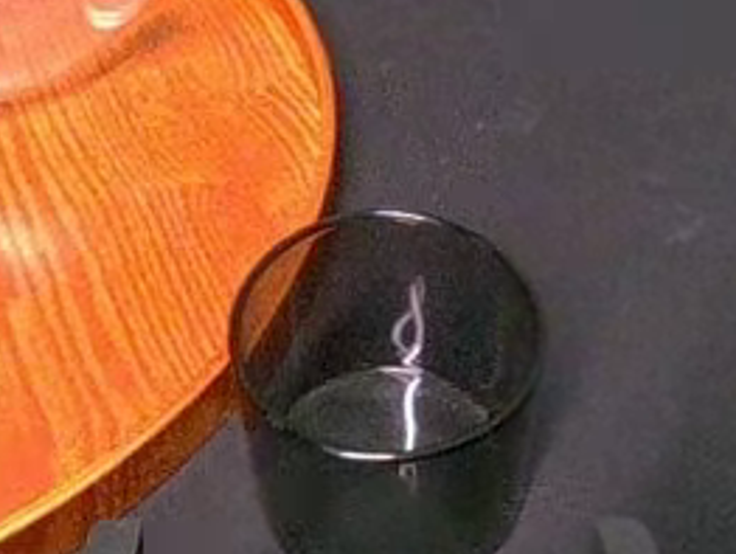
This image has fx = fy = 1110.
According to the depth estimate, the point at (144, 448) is 25.6 centimetres from the camera.
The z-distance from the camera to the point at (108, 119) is 35.7 centimetres.
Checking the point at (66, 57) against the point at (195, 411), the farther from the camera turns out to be the point at (66, 57).
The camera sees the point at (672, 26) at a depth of 38.4 centimetres.
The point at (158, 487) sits 26.8 centimetres from the camera.
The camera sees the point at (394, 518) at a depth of 22.3 centimetres.
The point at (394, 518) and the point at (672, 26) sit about 23.3 centimetres from each other.
